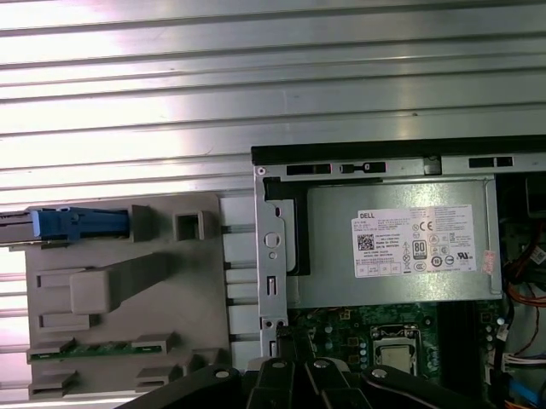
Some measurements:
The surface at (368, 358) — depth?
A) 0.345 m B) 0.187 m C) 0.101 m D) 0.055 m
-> A)
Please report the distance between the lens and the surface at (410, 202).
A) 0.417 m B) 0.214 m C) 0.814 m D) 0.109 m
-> B)
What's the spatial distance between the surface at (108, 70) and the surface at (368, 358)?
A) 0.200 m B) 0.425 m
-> B)
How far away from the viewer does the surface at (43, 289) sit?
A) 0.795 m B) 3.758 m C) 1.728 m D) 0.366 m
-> D)
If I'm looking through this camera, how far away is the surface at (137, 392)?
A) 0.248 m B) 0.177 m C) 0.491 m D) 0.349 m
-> D)
